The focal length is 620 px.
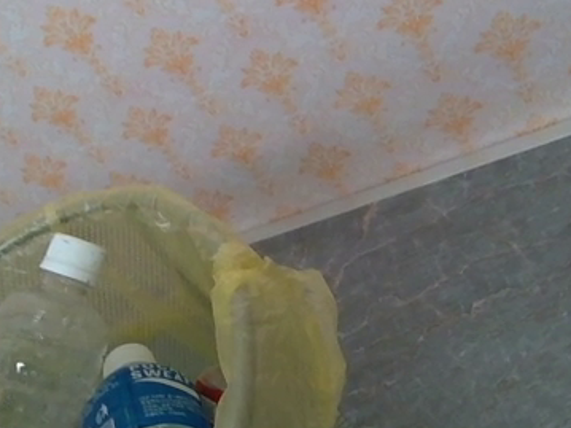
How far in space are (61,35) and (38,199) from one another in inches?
8.92

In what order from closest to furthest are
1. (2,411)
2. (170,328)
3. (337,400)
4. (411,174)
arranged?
(337,400) < (2,411) < (170,328) < (411,174)

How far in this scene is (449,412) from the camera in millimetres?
468

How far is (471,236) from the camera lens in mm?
558

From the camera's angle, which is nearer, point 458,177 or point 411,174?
point 458,177

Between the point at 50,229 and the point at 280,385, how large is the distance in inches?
7.16

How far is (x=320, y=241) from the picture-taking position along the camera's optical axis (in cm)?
64.7

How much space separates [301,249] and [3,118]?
33.7 centimetres

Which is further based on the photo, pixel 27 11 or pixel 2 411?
pixel 27 11

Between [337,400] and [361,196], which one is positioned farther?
[361,196]

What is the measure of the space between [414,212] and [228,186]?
0.688 ft

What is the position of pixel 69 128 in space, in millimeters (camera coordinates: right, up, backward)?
(-226, 90, -643)

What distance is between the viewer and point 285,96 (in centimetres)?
60.7

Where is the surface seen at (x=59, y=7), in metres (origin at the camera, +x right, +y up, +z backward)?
(-0.203, 0.185, -0.544)

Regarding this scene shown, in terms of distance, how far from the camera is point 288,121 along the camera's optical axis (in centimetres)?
62.8

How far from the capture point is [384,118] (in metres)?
0.622

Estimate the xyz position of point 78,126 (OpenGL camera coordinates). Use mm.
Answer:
(-215, 91, -641)

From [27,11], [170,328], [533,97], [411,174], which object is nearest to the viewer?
[170,328]

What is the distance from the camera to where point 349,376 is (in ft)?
1.735

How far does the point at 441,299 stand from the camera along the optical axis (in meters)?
0.532

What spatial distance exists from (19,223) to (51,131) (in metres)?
0.325

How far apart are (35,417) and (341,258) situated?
36.2 cm

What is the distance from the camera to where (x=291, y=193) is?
0.698 metres
